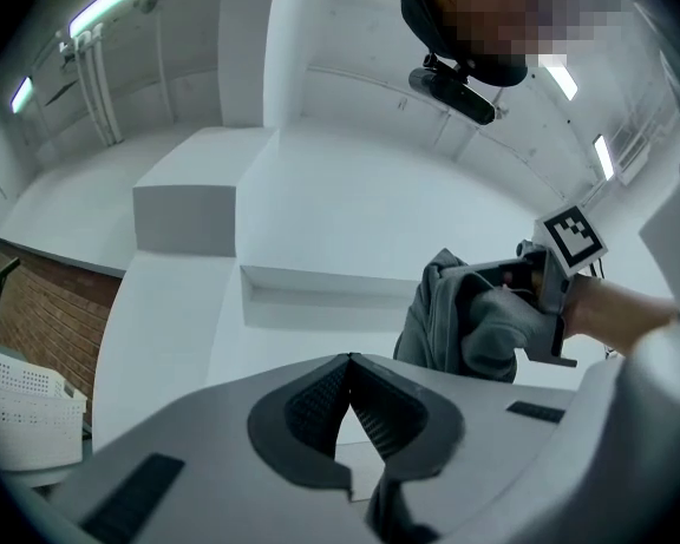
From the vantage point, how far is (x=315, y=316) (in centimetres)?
62.1

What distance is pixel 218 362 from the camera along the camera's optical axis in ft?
1.19

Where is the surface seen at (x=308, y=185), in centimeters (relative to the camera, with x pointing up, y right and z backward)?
(38.9, -14.2, -75.0)

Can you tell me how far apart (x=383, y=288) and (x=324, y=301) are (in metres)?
0.22

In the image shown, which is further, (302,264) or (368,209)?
(368,209)

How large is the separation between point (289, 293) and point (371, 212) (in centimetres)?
46.9

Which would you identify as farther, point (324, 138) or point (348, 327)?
point (324, 138)

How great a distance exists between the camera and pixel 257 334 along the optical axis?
550mm

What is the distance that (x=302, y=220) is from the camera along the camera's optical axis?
0.63 m

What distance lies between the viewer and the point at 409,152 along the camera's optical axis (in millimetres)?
1292

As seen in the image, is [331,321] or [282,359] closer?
[282,359]

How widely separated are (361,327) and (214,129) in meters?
1.10

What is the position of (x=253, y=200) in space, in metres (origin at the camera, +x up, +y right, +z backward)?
(0.241, -0.292, -0.541)

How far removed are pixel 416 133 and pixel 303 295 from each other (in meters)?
1.83

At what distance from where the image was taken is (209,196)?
40.2 centimetres

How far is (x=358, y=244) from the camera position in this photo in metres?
0.62

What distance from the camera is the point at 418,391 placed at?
62mm
